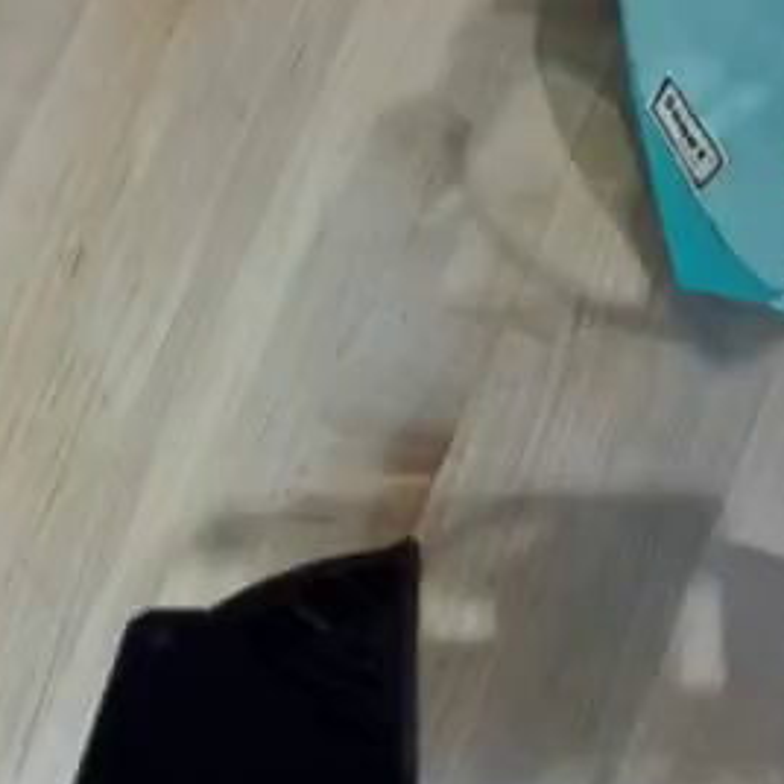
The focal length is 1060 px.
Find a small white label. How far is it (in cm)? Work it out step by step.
Location: (694, 144)
Opposite edges: (659, 94), (714, 177)
Span in pixels = √((714 - 659)² + (177 - 94)²) = 100 px
Actual span ≈ 3.2 cm
Depth = focal length · actual span / span in pixels = 1060 · 3.2 / 100 = 33.9 cm
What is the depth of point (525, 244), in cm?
36.8
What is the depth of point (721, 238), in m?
0.34
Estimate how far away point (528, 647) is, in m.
0.35
